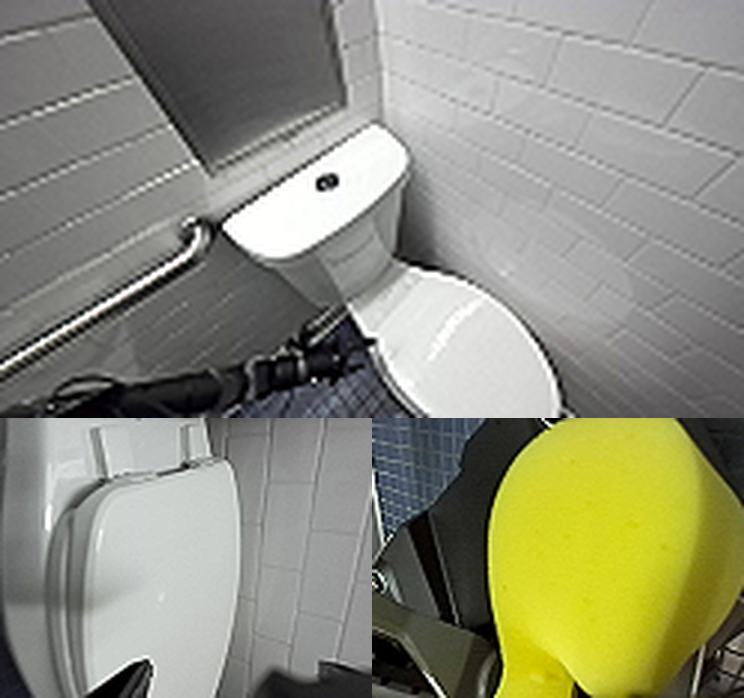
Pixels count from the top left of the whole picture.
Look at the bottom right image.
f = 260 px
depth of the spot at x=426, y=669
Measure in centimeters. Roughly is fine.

25 cm.

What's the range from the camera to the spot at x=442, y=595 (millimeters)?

444 mm.

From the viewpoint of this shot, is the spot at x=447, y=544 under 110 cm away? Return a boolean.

True

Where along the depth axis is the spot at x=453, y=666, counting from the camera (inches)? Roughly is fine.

10 in.

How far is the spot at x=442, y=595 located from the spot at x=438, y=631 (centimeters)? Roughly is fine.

18 cm.

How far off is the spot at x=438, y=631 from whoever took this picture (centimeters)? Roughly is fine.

27 cm.

